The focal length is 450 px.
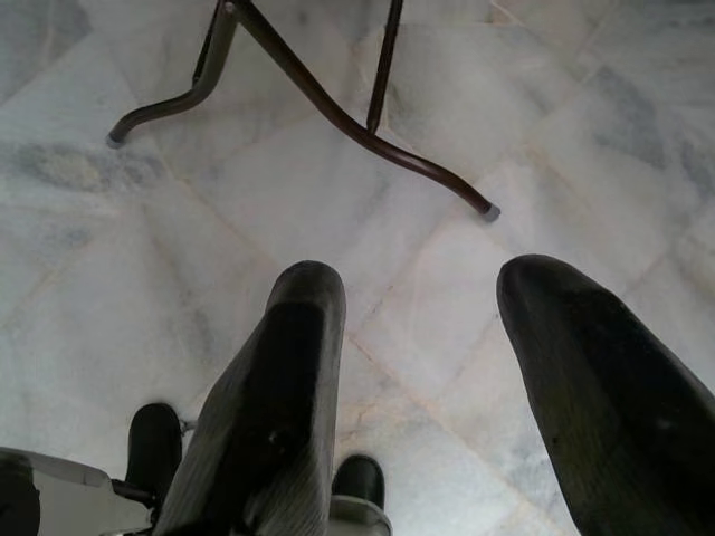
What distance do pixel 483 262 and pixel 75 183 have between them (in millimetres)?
677

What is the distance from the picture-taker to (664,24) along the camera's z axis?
0.850m

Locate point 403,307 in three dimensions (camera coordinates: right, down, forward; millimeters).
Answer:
(67, 63, 672)

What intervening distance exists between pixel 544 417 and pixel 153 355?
2.246 feet

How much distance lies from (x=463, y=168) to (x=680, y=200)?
0.346 metres

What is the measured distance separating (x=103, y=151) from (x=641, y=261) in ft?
2.916

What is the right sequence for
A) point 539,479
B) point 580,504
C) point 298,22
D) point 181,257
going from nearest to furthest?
1. point 580,504
2. point 539,479
3. point 181,257
4. point 298,22

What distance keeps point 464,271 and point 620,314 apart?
62.4cm

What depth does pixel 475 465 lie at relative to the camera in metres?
0.615

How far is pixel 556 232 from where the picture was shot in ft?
2.286

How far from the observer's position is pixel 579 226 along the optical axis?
700 mm

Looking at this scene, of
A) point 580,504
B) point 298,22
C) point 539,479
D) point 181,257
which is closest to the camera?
point 580,504

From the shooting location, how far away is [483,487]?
60.8 centimetres

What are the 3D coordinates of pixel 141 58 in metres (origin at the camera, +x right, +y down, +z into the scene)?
(-0.400, -0.380, 0.823)

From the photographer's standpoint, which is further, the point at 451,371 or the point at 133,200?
the point at 133,200

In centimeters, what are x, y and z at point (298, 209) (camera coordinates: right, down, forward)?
(-9.5, -8.9, 71.5)

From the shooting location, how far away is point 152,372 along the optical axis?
0.659m

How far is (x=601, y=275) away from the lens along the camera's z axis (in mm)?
680

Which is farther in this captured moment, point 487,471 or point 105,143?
point 105,143

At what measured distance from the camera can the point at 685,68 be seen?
81.7 centimetres

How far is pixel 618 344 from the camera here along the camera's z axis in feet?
0.213

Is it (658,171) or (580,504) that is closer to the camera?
(580,504)

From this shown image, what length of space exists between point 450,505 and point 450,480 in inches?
1.20
